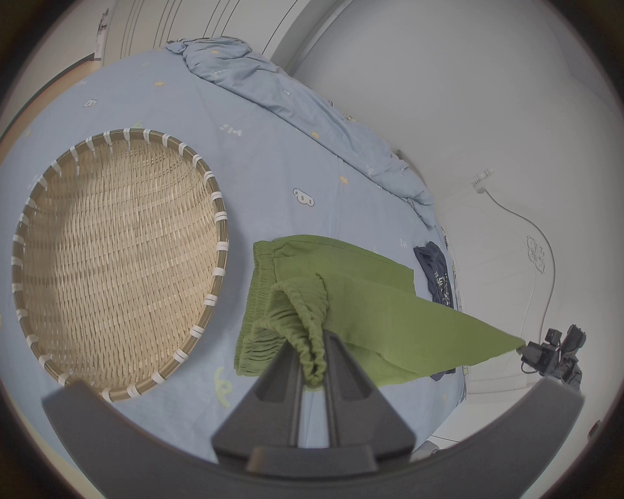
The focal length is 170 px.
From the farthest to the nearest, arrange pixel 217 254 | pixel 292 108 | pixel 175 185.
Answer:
pixel 292 108 > pixel 175 185 > pixel 217 254

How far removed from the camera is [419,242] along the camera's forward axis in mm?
671

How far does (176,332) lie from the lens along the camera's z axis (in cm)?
13.9

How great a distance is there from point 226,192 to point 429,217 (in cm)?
98.4

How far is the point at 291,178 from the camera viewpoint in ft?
1.16

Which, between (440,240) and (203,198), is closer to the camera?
(203,198)

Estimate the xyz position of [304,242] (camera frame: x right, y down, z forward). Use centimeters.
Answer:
(-1.4, -1.2, 29.1)

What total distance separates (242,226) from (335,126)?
517 millimetres

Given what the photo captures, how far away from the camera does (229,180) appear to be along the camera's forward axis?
0.26 meters

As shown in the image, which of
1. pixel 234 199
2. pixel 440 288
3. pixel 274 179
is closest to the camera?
pixel 234 199

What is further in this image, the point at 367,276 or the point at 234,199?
the point at 367,276

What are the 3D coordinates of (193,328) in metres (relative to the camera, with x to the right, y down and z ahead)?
(-0.097, 0.064, 0.111)

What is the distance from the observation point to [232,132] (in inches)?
11.95

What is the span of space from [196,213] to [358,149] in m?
0.58

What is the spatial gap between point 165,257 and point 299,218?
0.23 m

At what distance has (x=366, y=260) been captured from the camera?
382 millimetres

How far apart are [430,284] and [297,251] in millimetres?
587

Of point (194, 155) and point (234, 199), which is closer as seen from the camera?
point (194, 155)

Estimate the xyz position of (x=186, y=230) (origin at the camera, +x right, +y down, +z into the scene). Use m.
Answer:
(-0.163, -0.025, 0.185)

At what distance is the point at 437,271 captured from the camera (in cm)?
68.0

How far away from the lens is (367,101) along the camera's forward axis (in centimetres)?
105.8

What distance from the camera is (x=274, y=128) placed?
1.281 feet

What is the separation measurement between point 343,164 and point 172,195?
1.652 ft
